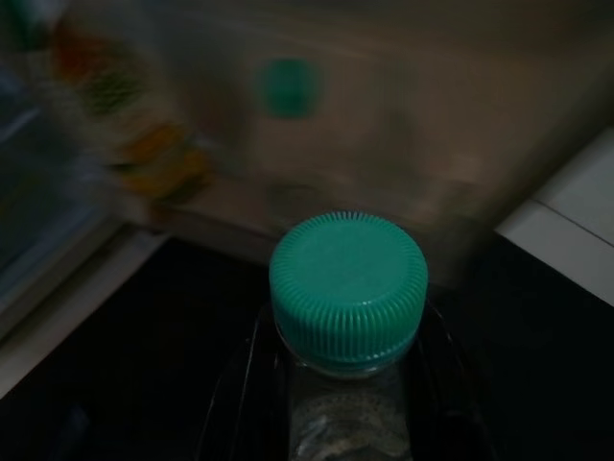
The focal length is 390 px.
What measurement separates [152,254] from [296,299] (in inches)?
21.51

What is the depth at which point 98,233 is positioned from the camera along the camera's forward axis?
0.555 metres

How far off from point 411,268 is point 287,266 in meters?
0.023

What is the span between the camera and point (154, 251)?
0.566m

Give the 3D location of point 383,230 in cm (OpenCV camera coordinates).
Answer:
(1.5, 0.0, 7.7)

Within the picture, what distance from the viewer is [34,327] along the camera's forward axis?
0.526m

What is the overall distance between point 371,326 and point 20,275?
56.8cm

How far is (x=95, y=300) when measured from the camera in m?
0.541

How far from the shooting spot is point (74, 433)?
46.5 cm

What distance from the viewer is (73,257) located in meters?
0.538

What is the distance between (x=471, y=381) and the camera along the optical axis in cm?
7.0

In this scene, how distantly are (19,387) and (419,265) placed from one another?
0.602 metres

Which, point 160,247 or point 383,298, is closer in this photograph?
point 383,298

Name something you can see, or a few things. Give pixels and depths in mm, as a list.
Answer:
- green-capped bottle [348,289]: 67 mm

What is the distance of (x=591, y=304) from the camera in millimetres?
511

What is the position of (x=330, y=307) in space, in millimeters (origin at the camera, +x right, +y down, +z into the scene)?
(4, 13, 65)

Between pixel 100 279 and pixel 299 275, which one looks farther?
pixel 100 279

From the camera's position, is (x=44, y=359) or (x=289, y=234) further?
(x=44, y=359)
